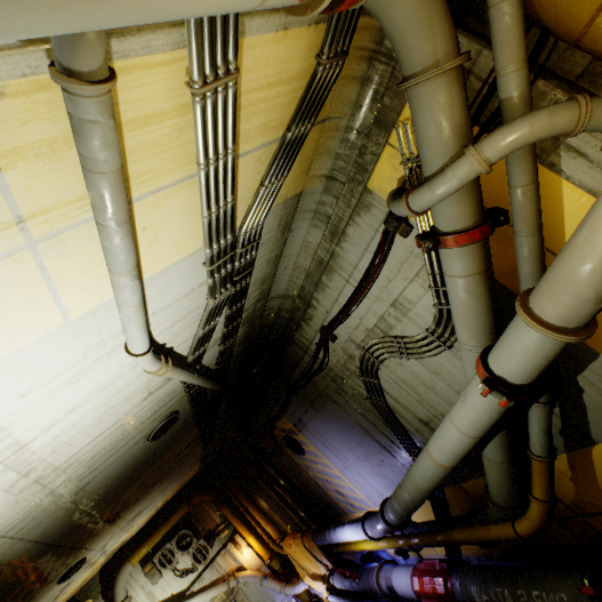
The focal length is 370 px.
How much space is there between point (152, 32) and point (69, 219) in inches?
53.6

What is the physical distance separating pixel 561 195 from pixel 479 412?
2481mm

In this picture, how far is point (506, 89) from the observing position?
335cm

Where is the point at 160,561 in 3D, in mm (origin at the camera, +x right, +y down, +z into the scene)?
(-5697, 10535, 14168)

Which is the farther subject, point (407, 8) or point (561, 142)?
point (561, 142)

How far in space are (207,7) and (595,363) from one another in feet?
17.2

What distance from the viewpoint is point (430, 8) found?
3.05 m

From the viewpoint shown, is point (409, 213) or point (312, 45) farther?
point (409, 213)

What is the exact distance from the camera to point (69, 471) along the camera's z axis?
5470 millimetres

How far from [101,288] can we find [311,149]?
306cm

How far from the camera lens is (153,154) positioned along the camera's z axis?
2.84 meters

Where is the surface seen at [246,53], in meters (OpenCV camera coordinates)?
(-0.44, -1.95, 2.92)

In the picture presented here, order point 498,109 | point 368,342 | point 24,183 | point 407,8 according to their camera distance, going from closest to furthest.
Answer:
point 24,183 → point 407,8 → point 498,109 → point 368,342

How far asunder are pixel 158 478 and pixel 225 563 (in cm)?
698

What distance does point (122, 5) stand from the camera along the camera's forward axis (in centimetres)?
151

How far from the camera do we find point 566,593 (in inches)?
207

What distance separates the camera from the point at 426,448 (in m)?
5.60

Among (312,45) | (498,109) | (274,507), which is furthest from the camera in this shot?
(274,507)

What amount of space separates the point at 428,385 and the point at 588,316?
3.54 meters

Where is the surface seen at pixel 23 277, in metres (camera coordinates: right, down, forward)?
(-2.06, -0.18, 2.61)

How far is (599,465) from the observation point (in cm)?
517

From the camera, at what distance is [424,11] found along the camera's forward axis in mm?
3052

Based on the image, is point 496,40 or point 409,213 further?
point 409,213
